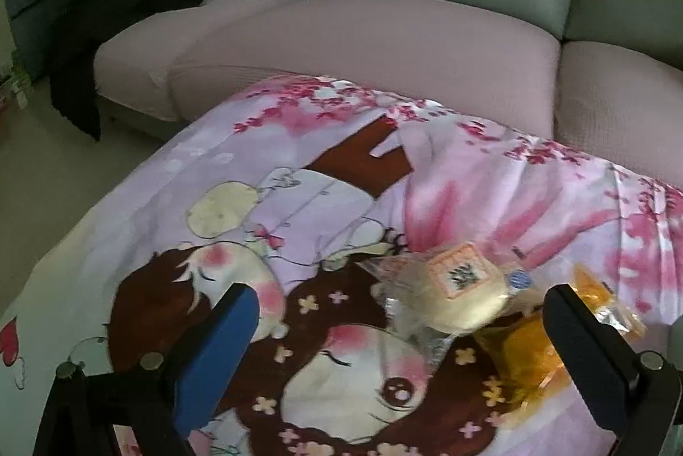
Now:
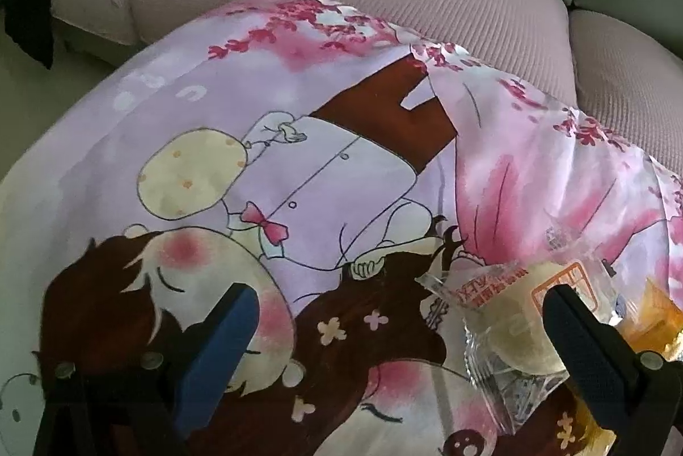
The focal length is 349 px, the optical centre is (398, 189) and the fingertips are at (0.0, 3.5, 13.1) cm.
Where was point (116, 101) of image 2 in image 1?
[168, 166]
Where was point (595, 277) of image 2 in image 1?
[491, 256]
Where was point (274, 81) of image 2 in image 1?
[280, 145]
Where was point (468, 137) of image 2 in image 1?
[421, 171]
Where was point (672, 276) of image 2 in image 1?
[625, 267]
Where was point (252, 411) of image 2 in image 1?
[250, 354]
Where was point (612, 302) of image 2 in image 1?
[507, 274]
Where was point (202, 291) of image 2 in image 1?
[226, 280]
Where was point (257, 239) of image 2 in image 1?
[263, 246]
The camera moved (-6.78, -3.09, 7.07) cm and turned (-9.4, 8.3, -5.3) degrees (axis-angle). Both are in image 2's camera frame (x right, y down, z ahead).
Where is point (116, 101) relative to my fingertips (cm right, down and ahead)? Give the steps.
In image 1: (168, 166)
Lens distortion: too large to triangulate
Depth by eye ≈ 18.6 cm
Right of the camera ≈ -20.5 cm
Down from the camera ≈ -6.4 cm
Offset = (right, down, depth) − fingertips = (-20.5, -6.4, 18.6) − (0.0, 3.5, 13.1) = (-20.5, -9.9, 5.5) cm
Between the fingers? no
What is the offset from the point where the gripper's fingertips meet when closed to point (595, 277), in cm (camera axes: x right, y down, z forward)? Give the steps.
In image 1: (491, 256)
Lens distortion: too large to triangulate
Depth by eye ≈ 13.2 cm
Right of the camera ≈ 8.6 cm
Down from the camera ≈ 3.9 cm
Offset = (right, down, depth) − fingertips = (8.6, 3.9, 13.2) − (0.0, 3.5, 13.1) = (8.6, 0.4, 0.1) cm
Between the fingers? no
